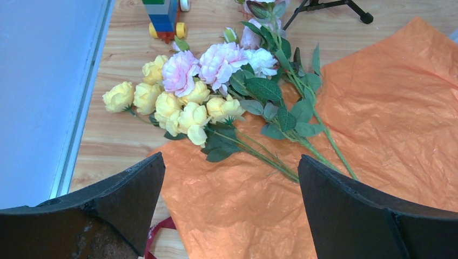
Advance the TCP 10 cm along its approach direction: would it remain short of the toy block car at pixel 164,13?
Yes
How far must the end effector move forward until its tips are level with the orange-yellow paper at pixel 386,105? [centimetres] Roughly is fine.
Approx. 19 cm
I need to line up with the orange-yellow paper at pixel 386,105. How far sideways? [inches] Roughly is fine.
Right: 10 in
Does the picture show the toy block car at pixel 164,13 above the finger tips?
Yes
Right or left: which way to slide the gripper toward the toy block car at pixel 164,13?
Left
